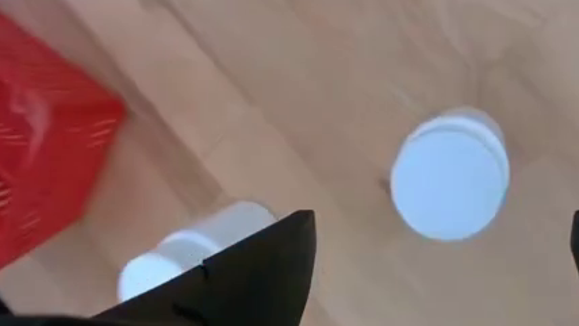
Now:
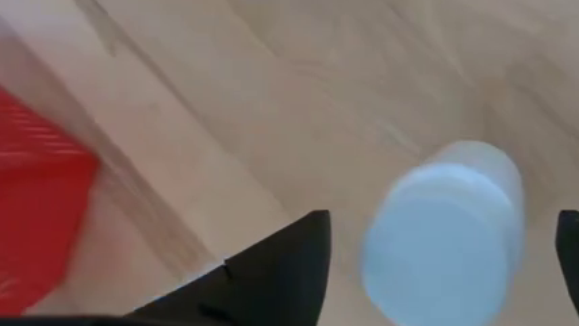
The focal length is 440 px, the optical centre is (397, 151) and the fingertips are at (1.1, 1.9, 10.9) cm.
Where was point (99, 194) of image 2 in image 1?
[123, 137]
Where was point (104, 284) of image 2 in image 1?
[121, 220]
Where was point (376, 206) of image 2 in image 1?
[385, 158]
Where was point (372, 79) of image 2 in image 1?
[387, 51]
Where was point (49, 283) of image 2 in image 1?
[66, 220]
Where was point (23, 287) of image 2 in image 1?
[42, 223]
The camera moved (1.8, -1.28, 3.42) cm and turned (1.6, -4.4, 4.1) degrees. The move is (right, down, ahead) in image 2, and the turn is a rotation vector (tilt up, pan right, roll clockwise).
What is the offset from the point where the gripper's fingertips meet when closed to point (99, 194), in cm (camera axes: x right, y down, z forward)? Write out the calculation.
In image 1: (123, 137)
Lens distortion: small
Corrected for the turn = (123, 137) rotated by (-1.6, 4.4, -4.1) degrees = (168, 167)
Shift in x = 168 - 99 = 69 px
Pixels from centre = 168 - 397 = -229 px
Depth = (focal length * move right - pixels from centre * move ahead) / shift = (440 * 1.8 - (-229) * 3.42) / 69 = (792 - (-783.18)) / 69 = 1575.18 / 69 = 22.8 cm
Right of the camera ≈ -15.6 cm
Down from the camera ≈ 2.2 cm
From the fingertips = (right, down, depth) - fingertips = (-15.6, 2.2, 22.8) - (1.1, 1.9, 10.9) = (-16.7, 0.3, 11.9) cm
Would the fingertips close on that exact spot? no
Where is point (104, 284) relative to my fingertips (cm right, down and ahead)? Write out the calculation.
In image 1: (121, 220)
Lens distortion: small
Corrected for the turn = (121, 220) rotated by (-1.6, 4.4, -4.1) degrees = (170, 247)
Shift in x = 170 - 104 = 66 px
Pixels from centre = 170 - 397 = -227 px
Depth = (focal length * move right - pixels from centre * move ahead) / shift = (440 * 1.8 - (-227) * 3.42) / 66 = (792 - (-776.34)) / 66 = 1568.34 / 66 = 23.8 cm
Right of the camera ≈ -16.1 cm
Down from the camera ≈ 7.3 cm
From the fingertips = (right, down, depth) - fingertips = (-16.1, 7.3, 23.8) - (1.1, 1.9, 10.9) = (-17.2, 5.4, 12.9) cm
Would the fingertips close on that exact spot? no
